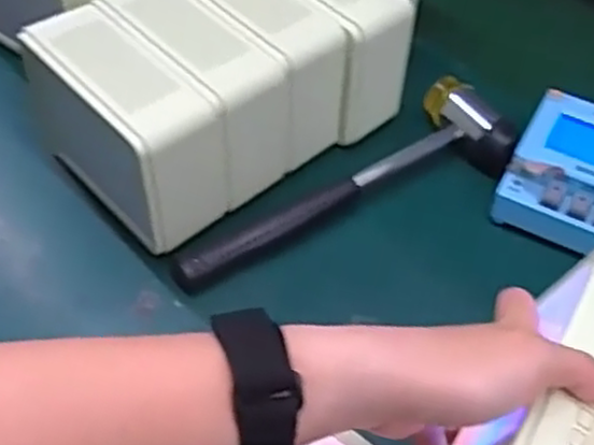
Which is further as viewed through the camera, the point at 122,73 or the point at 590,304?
the point at 122,73

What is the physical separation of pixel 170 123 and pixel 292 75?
89 millimetres

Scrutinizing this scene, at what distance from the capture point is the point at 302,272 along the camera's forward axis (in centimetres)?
52.9

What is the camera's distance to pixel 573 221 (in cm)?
49.7

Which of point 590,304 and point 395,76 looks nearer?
point 590,304

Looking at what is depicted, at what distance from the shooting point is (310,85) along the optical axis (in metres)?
0.51

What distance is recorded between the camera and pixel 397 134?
582 mm

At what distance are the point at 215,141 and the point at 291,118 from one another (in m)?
0.07

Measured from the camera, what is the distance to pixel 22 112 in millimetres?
616

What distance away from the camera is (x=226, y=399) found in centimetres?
27.6

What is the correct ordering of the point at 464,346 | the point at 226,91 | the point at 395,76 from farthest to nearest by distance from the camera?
the point at 395,76
the point at 226,91
the point at 464,346

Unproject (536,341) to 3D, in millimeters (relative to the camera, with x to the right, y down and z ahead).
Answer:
(96, 48, 306)

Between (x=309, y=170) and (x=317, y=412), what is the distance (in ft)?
0.98

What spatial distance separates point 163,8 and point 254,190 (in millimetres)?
132

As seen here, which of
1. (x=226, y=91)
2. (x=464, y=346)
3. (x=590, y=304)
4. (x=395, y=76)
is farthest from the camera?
(x=395, y=76)

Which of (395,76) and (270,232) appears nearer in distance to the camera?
(270,232)

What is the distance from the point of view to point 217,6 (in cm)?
51.4

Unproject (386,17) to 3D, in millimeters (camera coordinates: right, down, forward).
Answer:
(59, -133, 518)

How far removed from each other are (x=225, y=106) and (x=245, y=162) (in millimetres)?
56

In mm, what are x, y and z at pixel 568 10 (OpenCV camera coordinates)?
(258, -201, 752)

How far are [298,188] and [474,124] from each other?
13.2cm

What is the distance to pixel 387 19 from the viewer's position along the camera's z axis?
1.701 feet

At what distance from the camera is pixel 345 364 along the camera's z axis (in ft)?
0.94
